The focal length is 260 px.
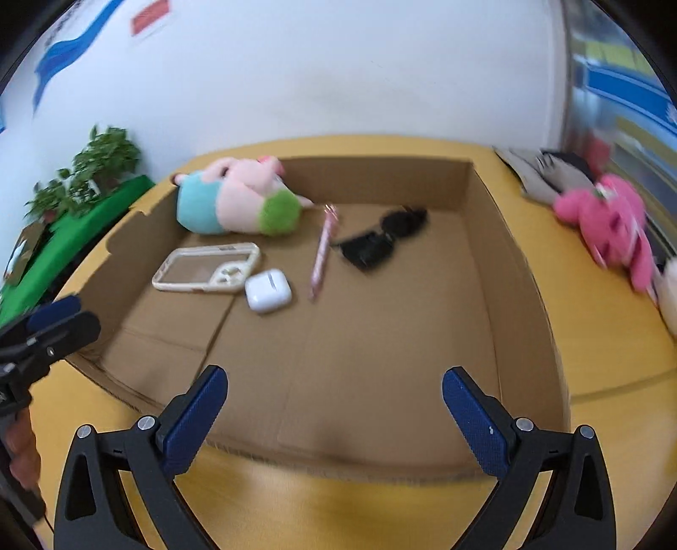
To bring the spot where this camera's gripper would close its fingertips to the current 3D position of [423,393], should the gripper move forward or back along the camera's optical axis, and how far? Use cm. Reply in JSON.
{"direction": "forward", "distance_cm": 5.8}

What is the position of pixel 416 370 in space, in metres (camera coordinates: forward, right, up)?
(0.201, 0.066, -0.065)

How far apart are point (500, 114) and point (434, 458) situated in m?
0.910

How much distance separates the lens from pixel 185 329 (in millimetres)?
250

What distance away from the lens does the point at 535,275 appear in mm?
261

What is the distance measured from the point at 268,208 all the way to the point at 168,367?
0.696ft

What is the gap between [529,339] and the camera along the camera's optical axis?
145mm

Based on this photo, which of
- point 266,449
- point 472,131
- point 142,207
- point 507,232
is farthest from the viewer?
point 472,131

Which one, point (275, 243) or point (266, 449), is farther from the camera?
point (275, 243)

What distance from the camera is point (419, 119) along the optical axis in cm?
65.0

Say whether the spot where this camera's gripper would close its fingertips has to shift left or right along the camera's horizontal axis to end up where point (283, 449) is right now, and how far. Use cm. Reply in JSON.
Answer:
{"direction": "left", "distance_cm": 4.0}

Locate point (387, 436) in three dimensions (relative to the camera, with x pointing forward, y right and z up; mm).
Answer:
(167, 38, -106)

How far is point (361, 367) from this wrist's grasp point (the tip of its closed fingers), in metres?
0.087

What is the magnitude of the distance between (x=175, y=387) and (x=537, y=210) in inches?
23.93

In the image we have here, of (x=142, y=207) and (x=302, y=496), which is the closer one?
(x=302, y=496)

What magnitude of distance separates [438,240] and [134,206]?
0.821 meters

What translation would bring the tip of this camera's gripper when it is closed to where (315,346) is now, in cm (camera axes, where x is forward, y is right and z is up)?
(9.8, -1.9, -1.2)

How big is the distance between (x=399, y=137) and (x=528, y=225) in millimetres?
521

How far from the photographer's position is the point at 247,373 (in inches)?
8.38

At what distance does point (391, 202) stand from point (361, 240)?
11.5 cm

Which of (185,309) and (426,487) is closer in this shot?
(426,487)

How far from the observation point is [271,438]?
0.567ft

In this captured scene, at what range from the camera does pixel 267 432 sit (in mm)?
177

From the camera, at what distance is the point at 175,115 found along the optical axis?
2.312ft

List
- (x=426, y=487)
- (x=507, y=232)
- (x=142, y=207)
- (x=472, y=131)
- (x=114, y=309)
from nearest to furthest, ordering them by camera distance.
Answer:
(x=426, y=487)
(x=507, y=232)
(x=114, y=309)
(x=142, y=207)
(x=472, y=131)

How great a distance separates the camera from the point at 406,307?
0.808 feet

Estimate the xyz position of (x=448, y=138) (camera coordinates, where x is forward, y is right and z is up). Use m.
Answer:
(0.673, 0.359, 0.491)
